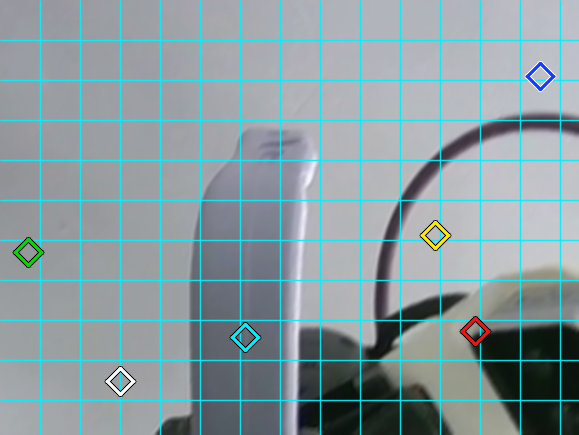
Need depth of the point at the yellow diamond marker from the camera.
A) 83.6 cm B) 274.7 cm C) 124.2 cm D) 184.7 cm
A

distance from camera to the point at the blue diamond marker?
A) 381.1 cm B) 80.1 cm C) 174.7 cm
B

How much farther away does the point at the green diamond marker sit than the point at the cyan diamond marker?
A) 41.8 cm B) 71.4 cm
B

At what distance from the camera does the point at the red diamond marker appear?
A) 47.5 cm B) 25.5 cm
B

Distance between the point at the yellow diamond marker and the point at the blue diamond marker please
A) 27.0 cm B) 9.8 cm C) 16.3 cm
C

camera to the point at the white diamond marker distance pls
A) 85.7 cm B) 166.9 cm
A

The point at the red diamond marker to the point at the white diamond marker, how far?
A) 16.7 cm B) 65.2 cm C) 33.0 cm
B

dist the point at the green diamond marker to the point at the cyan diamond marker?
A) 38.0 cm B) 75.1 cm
B

